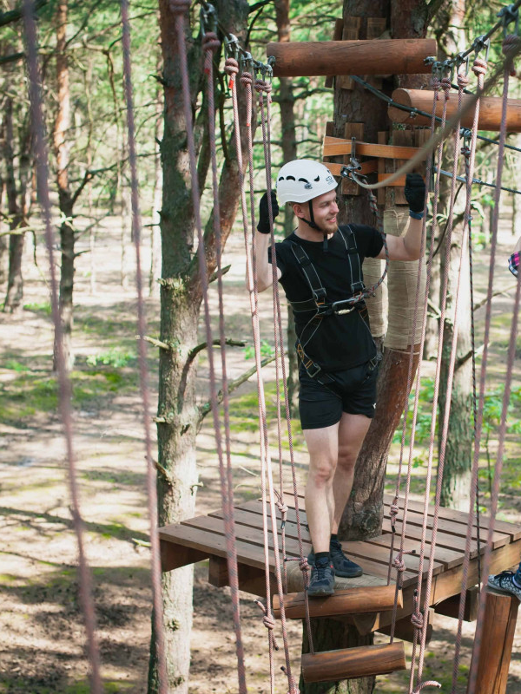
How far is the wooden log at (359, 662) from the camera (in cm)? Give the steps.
Edge pixels: (300, 669), (405, 655)
Actual size ≈ 38.3 cm
Size in the image = √((405 − 300)² + (669 − 655)²) = 106 px
Focal length ≈ 920 px
Depth = focal length × actual size ÷ size in the image = 920 × 38.3 ÷ 106 = 332.4 cm
